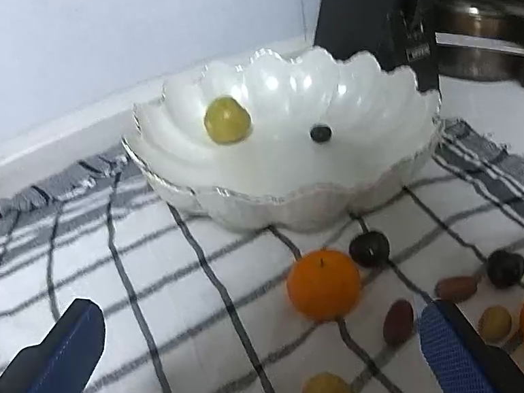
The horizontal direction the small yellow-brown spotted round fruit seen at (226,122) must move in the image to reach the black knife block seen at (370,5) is right.
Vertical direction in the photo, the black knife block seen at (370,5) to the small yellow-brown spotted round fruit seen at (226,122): down.
